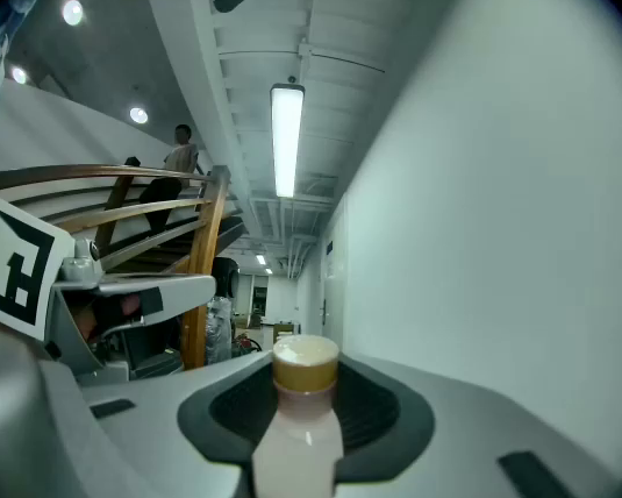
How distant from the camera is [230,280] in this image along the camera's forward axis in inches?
74.44

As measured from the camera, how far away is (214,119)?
31.46 inches

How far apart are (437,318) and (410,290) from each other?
0.432ft

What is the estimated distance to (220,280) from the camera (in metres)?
1.79

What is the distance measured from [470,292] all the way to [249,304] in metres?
3.62

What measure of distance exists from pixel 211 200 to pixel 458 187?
4.026 feet

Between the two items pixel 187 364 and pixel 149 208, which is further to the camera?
pixel 187 364

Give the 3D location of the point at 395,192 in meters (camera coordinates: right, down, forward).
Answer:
(0.316, -0.215, 0.615)

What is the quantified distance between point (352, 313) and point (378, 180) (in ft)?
2.25

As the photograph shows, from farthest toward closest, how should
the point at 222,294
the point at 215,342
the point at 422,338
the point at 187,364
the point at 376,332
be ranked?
the point at 222,294
the point at 215,342
the point at 187,364
the point at 376,332
the point at 422,338

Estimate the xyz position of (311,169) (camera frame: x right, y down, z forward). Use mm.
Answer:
(1, -665, 1414)

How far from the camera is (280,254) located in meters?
2.88

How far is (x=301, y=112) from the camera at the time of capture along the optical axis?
2.383 feet

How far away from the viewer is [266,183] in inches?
62.80

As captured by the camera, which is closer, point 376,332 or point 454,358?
point 454,358

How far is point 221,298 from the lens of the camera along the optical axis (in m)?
1.34

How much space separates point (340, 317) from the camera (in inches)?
43.78
